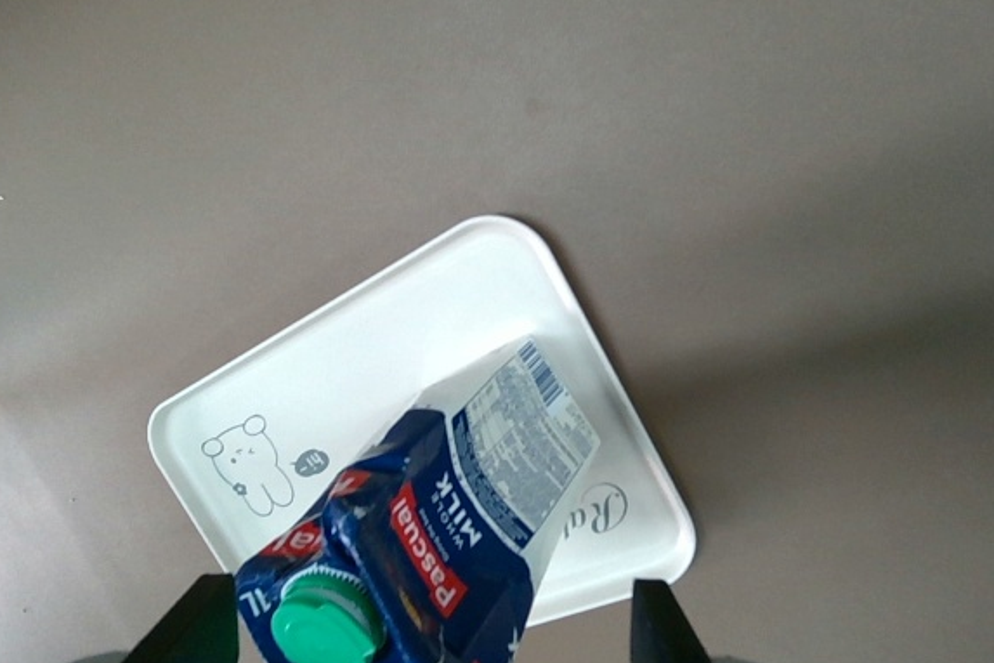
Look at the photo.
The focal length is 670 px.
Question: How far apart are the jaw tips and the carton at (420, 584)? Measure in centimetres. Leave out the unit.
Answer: 5.9

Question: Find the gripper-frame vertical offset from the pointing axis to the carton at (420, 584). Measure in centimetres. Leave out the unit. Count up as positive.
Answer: -2.3

